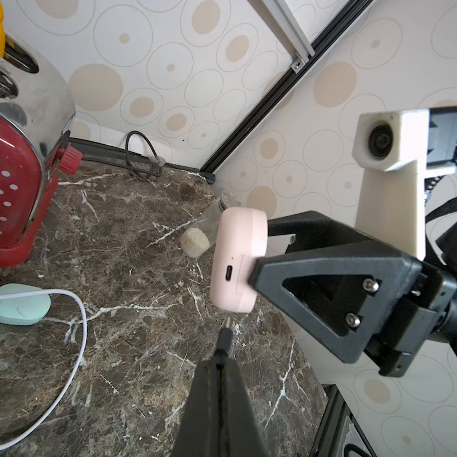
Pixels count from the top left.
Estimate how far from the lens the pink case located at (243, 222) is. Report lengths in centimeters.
around 13.9 cm

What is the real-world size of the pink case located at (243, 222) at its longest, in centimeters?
around 5.6 cm

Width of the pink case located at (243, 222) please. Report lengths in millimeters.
around 23 mm

